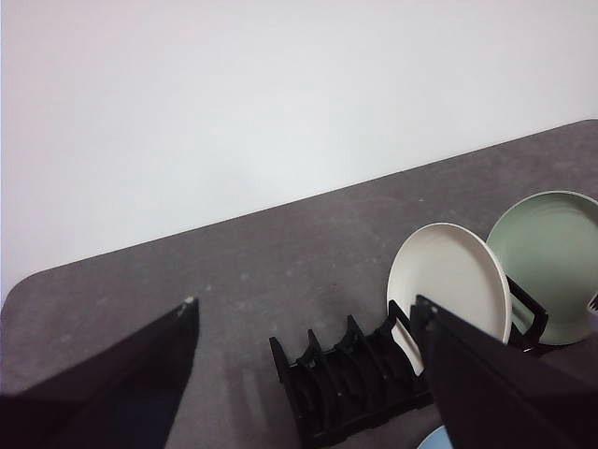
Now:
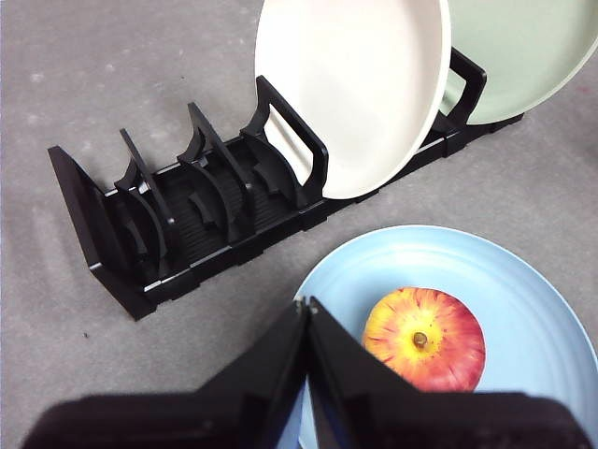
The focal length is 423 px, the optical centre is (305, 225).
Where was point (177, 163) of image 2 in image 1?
[334, 349]
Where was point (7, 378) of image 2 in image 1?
out of view
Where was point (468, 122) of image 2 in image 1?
[540, 341]
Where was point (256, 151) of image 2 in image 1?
[385, 346]
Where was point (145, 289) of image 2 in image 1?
[314, 436]
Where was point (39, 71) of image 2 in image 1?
[246, 272]
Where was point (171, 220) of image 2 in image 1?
[339, 394]
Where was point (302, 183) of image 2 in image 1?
[417, 375]
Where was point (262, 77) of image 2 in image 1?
[392, 300]
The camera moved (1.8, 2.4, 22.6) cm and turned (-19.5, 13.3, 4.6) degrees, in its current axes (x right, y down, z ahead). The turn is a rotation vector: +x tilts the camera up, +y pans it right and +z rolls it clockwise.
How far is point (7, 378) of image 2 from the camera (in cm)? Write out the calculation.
Match in image 1: out of view, so can't triangulate
Depth: about 29.6 cm
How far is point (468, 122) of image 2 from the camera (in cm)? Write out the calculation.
Match in image 1: (540, 341)
Lens distortion: small
Without the rotation = (540, 341) rotated by (19.5, -13.3, -4.6) degrees = (422, 177)
Disparity in y = 177 - 122 = 55 px
Pixels from centre = 177 - 225 = -48 px
Depth = (focal length * move down - pixels from centre * move ahead) / disparity = (423 * 2.4 - (-48) * 22.6) / 55 = (1015.2 - (-1084.8)) / 55 = 2100 / 55 = 38.2 cm
